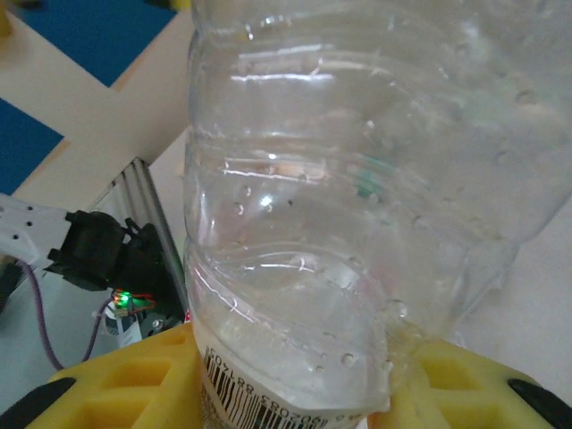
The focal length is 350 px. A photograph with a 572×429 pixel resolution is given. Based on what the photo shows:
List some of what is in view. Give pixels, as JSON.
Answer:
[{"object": "clear bottle", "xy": [357, 197]}]

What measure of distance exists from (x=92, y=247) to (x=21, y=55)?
14.04 inches

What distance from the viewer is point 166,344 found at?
0.077 meters

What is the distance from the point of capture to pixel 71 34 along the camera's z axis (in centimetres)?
55.2

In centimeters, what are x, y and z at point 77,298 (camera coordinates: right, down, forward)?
(-36.4, 14.8, 61.2)

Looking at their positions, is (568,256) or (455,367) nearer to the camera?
(455,367)

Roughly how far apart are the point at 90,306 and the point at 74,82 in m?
0.380

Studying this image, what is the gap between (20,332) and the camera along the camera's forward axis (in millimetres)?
672

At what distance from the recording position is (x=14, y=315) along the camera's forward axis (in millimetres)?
715

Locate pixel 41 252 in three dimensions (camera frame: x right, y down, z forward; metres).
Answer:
(-0.265, 0.041, 0.380)

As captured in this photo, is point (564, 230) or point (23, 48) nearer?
point (564, 230)

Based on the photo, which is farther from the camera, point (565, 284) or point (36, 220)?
point (36, 220)

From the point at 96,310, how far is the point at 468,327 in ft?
1.771

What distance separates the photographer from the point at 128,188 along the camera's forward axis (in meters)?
0.690

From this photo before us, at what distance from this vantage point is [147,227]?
57.7 centimetres

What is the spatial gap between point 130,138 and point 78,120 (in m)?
0.095

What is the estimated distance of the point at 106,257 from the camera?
0.429 m

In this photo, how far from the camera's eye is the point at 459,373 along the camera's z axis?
6.6 centimetres
